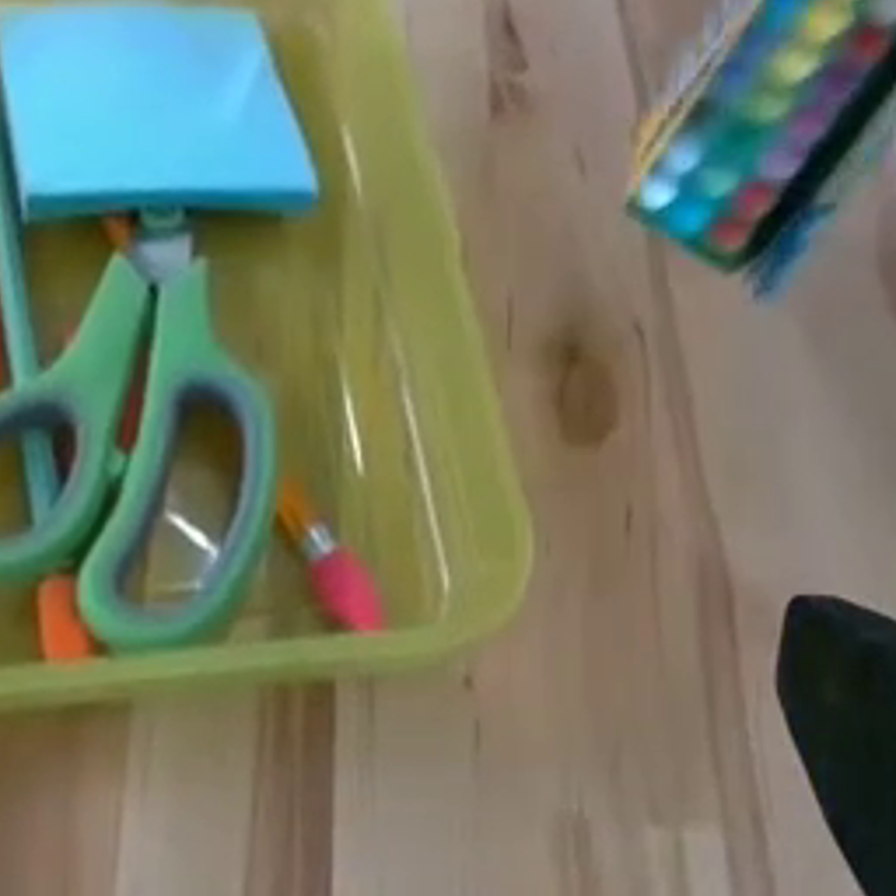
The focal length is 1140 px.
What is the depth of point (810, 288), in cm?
33.1
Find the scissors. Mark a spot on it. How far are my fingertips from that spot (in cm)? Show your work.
Where the fingertips would meet: at (389, 648), depth ≈ 11.0 cm
Scissors: at (71, 400), depth ≈ 25.2 cm
Ahead = object depth − fingertip depth = 25.2 − 11.0 = 14.2 cm
Right of the fingertips ≈ -5.7 cm
Down from the fingertips ≈ -3.0 cm
Total distance = √(ahead² + right² + down²) = √(14.2² + (-5.7)² + (-3.0)²) = 15.6 cm
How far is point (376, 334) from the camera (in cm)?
29.9
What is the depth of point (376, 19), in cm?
34.9
